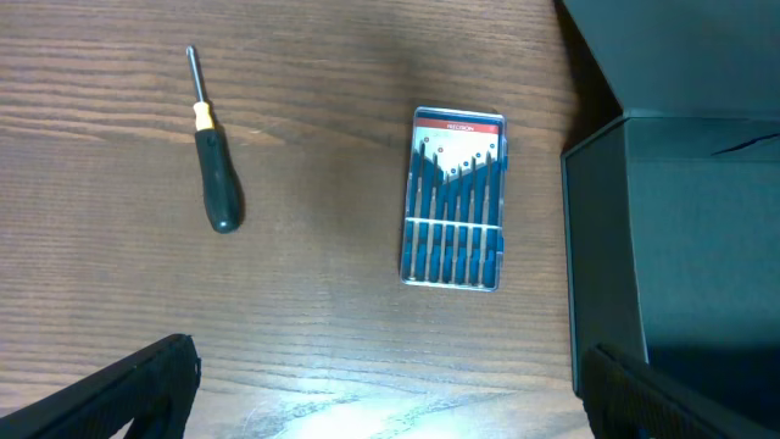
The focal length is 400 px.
Relative to the hand, does the screwdriver at (221, 182) fall on the left or right? Tell me briefly. Left, judging by the image.
How far must the jaws travel forward to reach the level of the screwdriver at (221, 182) in centimeters? Tell me briefly. 19.0 cm more.
Right or left: which way to slide the gripper toward the bit case at (453, 237)? Tell me briefly. Confirmed: right.
would 10 cm of forward travel leave the gripper short of the bit case at (453, 237)
(Y/N) Y
